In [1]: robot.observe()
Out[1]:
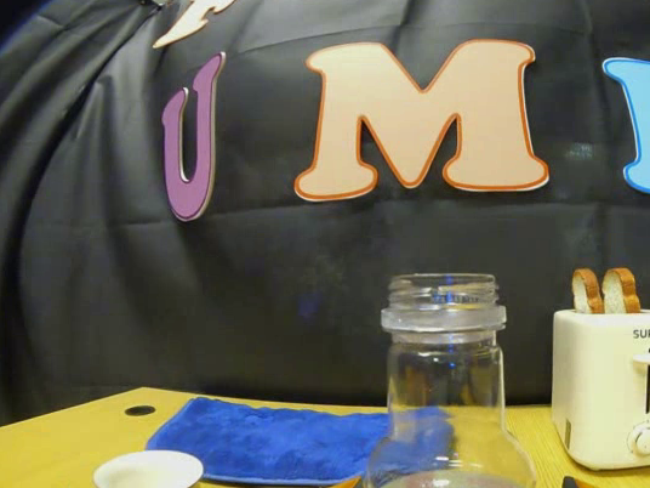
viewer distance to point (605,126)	459 mm
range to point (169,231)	732 mm
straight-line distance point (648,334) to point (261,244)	556 mm
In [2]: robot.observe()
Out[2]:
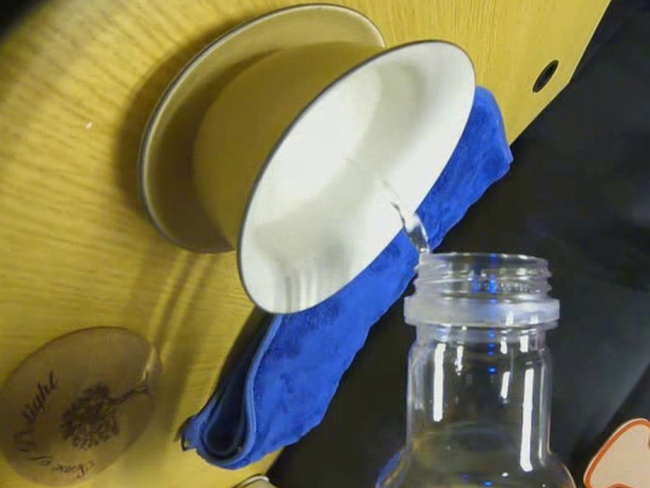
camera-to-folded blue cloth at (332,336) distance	385 mm
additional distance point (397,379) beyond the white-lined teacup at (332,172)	289 mm
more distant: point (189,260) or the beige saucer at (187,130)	point (189,260)
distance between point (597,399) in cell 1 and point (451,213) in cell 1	349 mm
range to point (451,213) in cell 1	525 mm
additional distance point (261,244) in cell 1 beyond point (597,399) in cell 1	393 mm
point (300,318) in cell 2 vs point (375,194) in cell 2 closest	point (375,194) in cell 2
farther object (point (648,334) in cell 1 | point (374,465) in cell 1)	point (648,334) in cell 1
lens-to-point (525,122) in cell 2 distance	497 mm
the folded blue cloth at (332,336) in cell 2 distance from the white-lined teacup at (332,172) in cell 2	259 mm
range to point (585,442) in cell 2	319 mm
